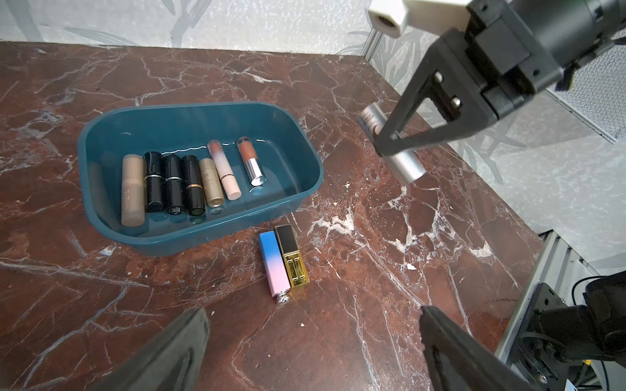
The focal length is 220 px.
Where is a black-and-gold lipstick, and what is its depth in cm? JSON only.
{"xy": [291, 256], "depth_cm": 26.8}
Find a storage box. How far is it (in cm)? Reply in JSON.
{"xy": [189, 124], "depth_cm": 29.3}
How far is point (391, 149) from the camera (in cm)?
18.0
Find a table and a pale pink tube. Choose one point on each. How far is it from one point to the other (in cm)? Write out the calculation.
Table: pixel (373, 238), depth ≈ 35.2 cm
Pale pink tube: pixel (224, 175), depth ≈ 29.7 cm
Offset across the image ≈ 23.5 cm
Depth offset = 35.2 - 29.7 = 5.5 cm
Straight-line distance = √(offset across the image² + depth offset²) = √(23.5² + 5.5²) = 24.1 cm
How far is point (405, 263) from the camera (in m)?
0.345
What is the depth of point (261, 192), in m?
0.324
